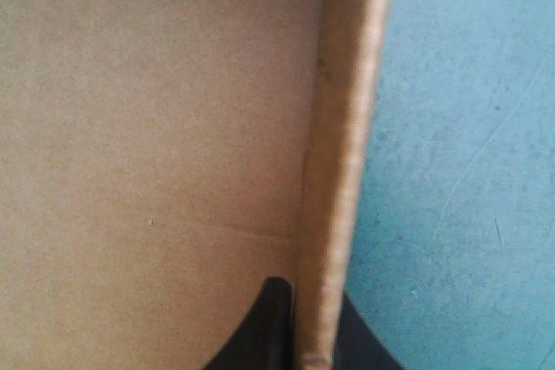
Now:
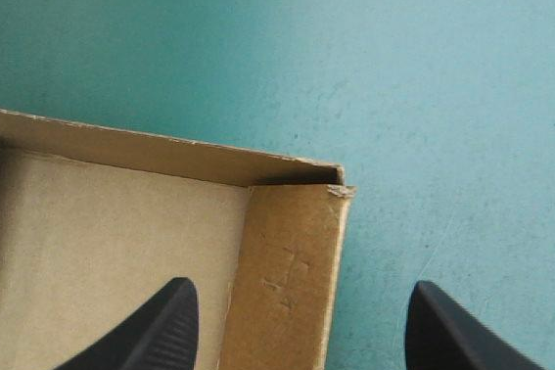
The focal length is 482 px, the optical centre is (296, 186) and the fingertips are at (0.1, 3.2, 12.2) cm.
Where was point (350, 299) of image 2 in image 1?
[380, 176]
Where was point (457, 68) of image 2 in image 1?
out of view
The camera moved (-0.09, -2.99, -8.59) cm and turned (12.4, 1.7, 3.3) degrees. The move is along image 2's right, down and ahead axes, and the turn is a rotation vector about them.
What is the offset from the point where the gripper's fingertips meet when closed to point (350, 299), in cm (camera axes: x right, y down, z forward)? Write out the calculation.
Same point in image 1: (380, 176)
Lens distortion: small
With the camera's turn undone = (380, 176) rotated by (-12.4, -1.7, -3.3) degrees = (369, 277)
Shift in y = 277 - 299 = -22 px
Pixels from centre = 277 - 186 = 91 px
Depth = (focal length * move down - pixels from centre * move ahead) / shift = (482 * (-2.99) - 91 * (-8.59)) / (-22) = (-1441.18 - (-781.69)) / (-22) = -659.49 / (-22) = 30.0 cm
Right of the camera = (x - centre x) * depth / focal length = (350 - 296) * 30.0 / 482 = 3.4 cm
Down from the camera = (y - centre y) * depth / focal length = (299 - 186) * 30.0 / 482 = 7.0 cm
Offset = (right, down, depth) - fingertips = (3.4, 7.0, 30.0) - (0.1, 3.2, 12.2) = (3.3, 3.8, 17.8) cm
Would closing now pinch that exact spot? no
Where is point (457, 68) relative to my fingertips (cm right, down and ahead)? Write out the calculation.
Same point in image 1: out of view, so can't triangulate
Depth by eye ~ 32.4 cm
Right of the camera = (x - centre x) * depth / focal length = (457 - 296) * 32.4 / 482 = 10.8 cm
Down from the camera = (y - centre y) * depth / focal length = (68 - 186) * 32.4 / 482 = -7.9 cm
Offset = (right, down, depth) - fingertips = (10.8, -7.9, 32.4) - (0.1, 3.2, 12.2) = (10.7, -11.1, 20.2) cm
Would closing now pinch that exact spot? no
